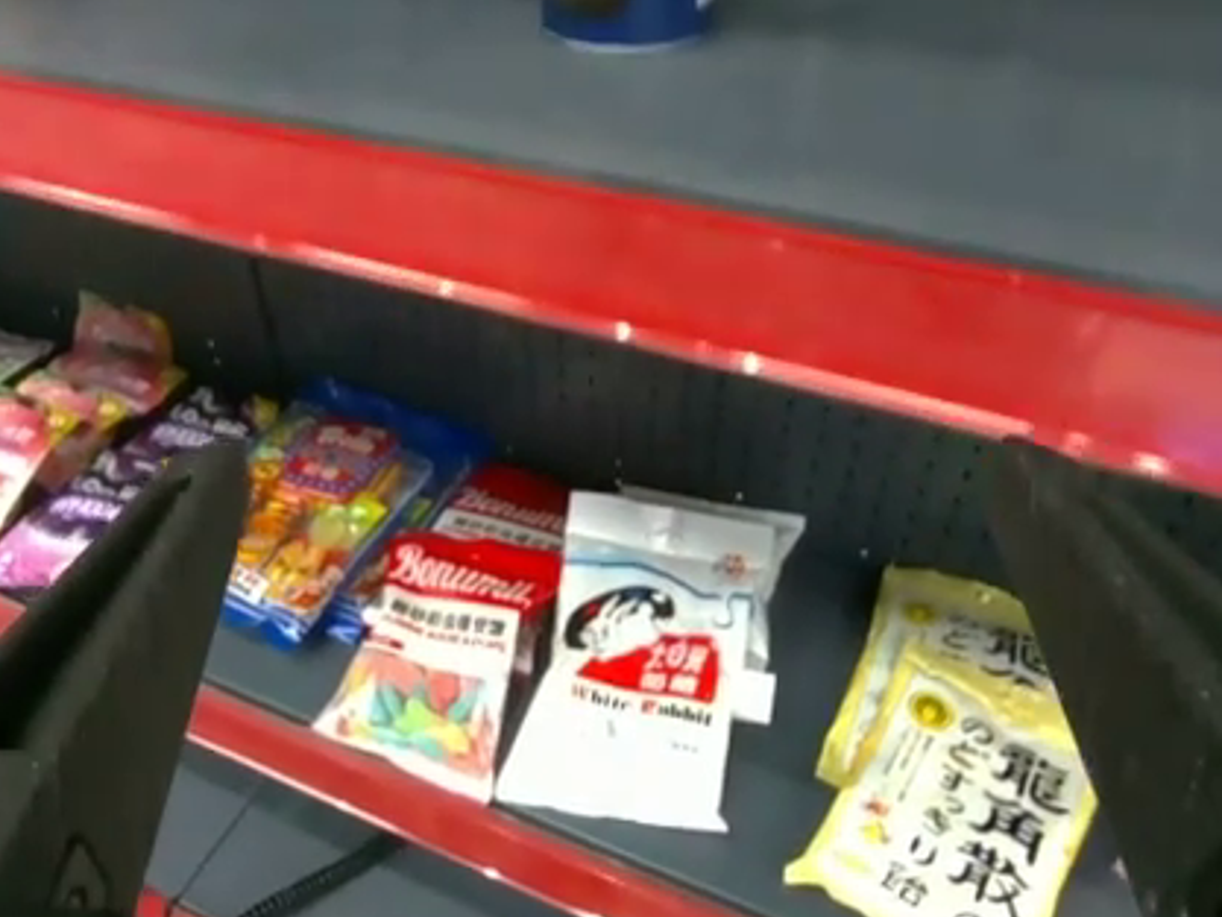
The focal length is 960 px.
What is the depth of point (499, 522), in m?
0.726
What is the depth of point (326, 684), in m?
0.653
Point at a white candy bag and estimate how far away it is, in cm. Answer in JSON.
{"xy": [622, 739], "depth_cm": 58.8}
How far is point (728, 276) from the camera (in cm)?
26.4
